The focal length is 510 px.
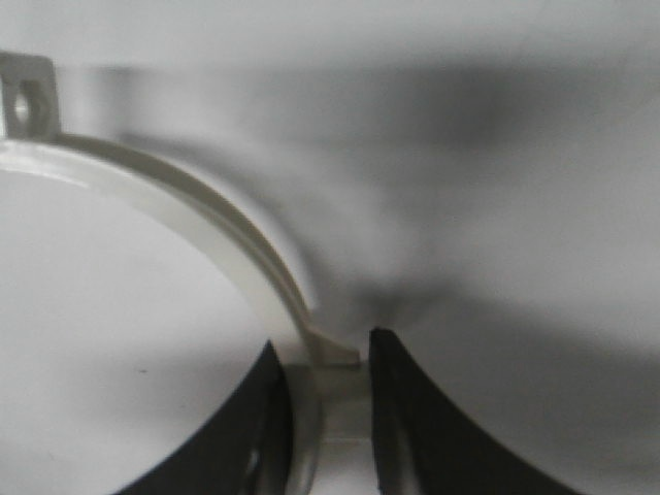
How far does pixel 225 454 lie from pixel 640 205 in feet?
0.385

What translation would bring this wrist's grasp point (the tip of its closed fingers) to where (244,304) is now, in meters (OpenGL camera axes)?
(-0.025, 0.013, -0.021)

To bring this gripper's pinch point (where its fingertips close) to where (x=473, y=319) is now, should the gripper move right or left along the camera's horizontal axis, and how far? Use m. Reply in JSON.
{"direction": "right", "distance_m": 0.037}

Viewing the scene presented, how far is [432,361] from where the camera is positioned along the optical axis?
0.457ft

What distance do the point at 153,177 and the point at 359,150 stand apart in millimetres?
55

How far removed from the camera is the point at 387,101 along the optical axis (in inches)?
5.02

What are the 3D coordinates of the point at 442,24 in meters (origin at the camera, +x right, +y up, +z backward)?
(0.028, 0.051, -0.124)

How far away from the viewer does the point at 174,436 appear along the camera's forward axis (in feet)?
0.476

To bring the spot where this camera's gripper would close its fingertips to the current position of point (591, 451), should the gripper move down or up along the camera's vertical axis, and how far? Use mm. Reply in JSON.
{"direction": "down", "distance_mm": 28}

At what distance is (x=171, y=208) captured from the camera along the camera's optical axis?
94mm

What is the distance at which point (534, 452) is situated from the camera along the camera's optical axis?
5.63 inches

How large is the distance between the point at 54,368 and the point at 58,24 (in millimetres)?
92

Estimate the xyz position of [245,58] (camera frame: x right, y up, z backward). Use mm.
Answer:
(-20, 44, -127)

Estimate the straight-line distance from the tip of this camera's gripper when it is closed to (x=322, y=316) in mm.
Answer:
24

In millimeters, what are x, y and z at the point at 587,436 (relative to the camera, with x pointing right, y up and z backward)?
(72, -56, -142)

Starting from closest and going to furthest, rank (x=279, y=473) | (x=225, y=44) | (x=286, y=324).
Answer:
(x=279, y=473) < (x=286, y=324) < (x=225, y=44)

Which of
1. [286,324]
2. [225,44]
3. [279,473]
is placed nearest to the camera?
[279,473]

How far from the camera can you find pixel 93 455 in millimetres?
148

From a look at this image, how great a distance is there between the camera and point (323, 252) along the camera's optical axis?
135 mm

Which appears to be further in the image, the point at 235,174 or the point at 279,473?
the point at 235,174

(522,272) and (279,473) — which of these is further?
(522,272)

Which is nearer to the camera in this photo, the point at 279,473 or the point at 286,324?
the point at 279,473

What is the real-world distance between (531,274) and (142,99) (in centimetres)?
11.0

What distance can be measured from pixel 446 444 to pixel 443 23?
97 millimetres

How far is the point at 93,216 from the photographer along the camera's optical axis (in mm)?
135

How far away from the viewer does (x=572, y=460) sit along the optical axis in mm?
143

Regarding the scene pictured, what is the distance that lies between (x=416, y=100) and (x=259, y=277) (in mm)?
62
